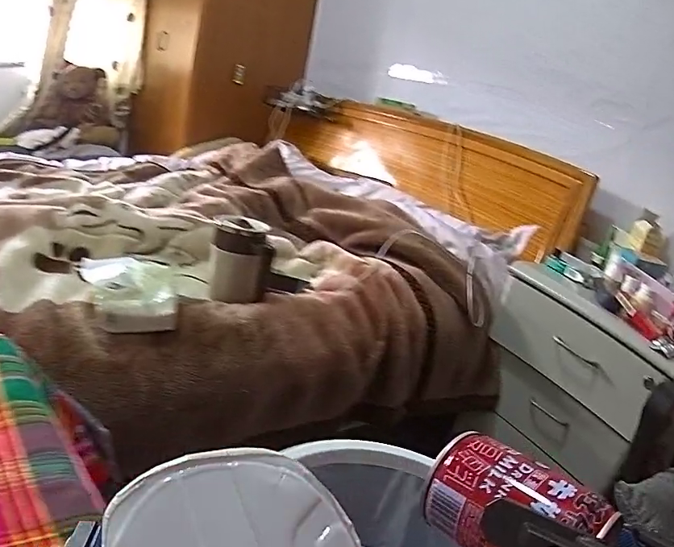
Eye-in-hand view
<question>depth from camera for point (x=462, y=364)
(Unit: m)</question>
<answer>I'd estimate 0.940m.</answer>
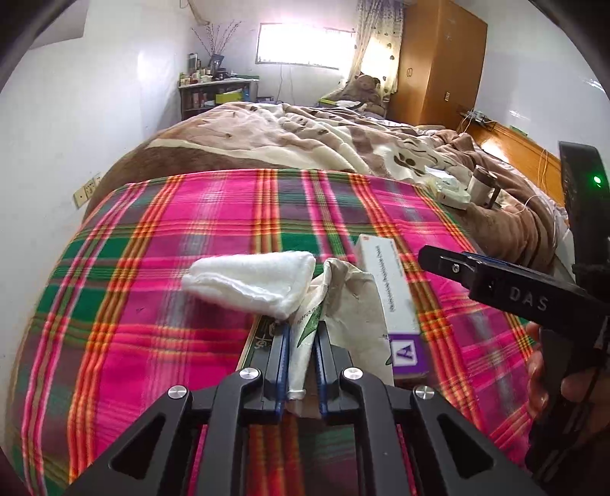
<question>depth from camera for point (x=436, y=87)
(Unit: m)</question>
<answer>I'd estimate 1.253m.</answer>
